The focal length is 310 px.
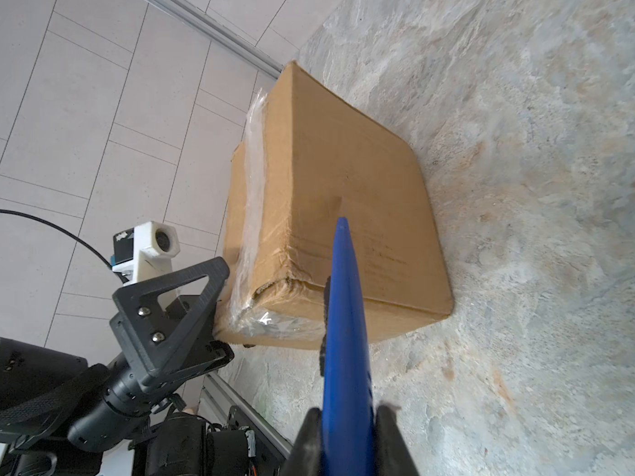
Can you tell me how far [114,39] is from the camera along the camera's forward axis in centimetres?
69.6

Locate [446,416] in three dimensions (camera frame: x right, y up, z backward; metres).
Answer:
(0.103, -0.133, -0.229)

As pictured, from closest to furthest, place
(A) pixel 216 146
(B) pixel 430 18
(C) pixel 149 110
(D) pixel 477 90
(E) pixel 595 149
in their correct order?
(E) pixel 595 149
(D) pixel 477 90
(B) pixel 430 18
(C) pixel 149 110
(A) pixel 216 146

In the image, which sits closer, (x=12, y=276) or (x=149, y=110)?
(x=12, y=276)

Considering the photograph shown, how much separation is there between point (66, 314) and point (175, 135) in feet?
1.329

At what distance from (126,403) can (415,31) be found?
19.01 inches

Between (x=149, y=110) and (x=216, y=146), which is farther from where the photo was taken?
(x=216, y=146)

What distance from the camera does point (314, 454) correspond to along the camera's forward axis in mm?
66

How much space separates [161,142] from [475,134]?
26.74 inches

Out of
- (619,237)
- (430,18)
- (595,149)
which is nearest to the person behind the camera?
(619,237)

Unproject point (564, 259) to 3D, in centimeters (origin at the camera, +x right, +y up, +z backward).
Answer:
(16.4, -1.4, -18.9)

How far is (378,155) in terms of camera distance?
10.88 inches

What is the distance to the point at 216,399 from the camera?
633mm

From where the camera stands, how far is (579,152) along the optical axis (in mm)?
199

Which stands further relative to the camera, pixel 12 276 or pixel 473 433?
pixel 12 276

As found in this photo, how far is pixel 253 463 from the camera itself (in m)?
0.428

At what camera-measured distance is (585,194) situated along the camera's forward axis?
189 millimetres

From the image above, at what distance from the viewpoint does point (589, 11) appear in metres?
0.217

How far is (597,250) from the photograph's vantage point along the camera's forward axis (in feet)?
0.578

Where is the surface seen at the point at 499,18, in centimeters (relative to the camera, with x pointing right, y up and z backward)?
(17.3, 19.4, -28.4)

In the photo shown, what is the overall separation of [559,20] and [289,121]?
228 millimetres

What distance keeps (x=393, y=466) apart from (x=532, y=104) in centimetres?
27.5

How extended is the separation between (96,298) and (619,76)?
2.669 ft
